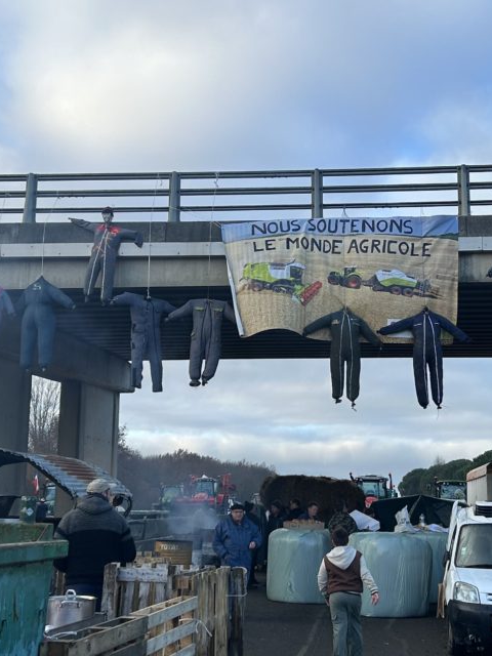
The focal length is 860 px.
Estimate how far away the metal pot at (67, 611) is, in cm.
552.7
